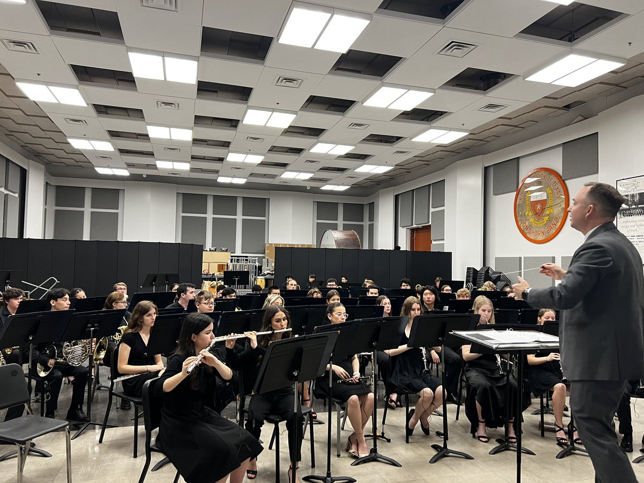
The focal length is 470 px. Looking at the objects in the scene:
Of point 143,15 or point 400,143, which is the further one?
point 400,143

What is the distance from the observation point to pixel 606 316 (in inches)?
101

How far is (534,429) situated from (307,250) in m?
10.8

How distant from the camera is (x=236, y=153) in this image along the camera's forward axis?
531 inches

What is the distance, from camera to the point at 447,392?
534 cm

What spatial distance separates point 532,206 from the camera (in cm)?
1174

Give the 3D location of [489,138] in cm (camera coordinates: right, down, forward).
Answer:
(451, -278, 1260)

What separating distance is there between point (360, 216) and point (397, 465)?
709 inches

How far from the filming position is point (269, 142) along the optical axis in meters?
12.1

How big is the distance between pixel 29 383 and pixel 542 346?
4.42 meters

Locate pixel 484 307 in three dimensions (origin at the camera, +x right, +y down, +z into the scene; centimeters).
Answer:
(192, 78, 555)

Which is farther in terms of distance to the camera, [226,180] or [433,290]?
[226,180]

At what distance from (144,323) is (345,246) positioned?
12320 mm

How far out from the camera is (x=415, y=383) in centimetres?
480

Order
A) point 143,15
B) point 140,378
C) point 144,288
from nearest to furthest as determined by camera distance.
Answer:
point 140,378, point 143,15, point 144,288

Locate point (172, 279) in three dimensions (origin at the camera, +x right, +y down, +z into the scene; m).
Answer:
(-3.99, 1.01, 12.52)

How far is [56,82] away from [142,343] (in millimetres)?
6169

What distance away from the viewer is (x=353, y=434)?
4383 millimetres

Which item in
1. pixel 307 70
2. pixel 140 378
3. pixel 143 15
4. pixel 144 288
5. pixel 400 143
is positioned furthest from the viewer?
pixel 144 288

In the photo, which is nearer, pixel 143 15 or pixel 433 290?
pixel 143 15

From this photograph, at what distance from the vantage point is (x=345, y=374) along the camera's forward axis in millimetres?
4504

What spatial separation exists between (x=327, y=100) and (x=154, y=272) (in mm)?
7929

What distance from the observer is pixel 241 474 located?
3.26m
